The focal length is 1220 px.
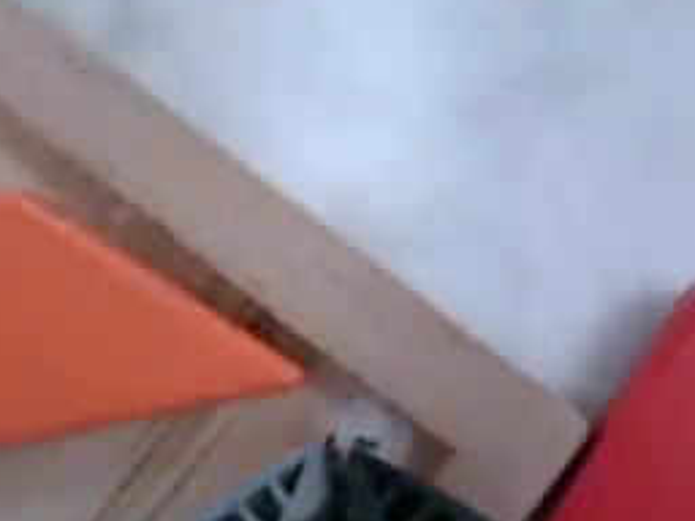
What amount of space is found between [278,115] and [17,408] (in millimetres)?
40

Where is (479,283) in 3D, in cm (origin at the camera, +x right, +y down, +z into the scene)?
(1.4, 0.2, 12.8)

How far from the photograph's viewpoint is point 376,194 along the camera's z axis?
5.10 inches

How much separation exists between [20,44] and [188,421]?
4.2cm

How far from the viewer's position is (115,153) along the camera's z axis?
124 millimetres

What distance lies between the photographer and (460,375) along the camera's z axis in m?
0.12

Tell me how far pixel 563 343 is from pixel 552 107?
25mm

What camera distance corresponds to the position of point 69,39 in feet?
0.41

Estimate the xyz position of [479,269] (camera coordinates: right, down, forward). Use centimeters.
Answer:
(1.4, 0.1, 12.9)

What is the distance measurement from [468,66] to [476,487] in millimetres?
44

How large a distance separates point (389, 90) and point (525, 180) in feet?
0.06

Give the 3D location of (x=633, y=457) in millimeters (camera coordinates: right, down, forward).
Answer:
(28, 19, 119)

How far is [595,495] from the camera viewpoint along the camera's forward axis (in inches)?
4.69

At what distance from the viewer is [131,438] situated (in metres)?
0.13

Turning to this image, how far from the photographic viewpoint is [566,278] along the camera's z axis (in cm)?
12.8

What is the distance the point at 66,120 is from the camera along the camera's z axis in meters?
0.12

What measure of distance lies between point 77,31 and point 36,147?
0.044ft

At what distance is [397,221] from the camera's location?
129mm
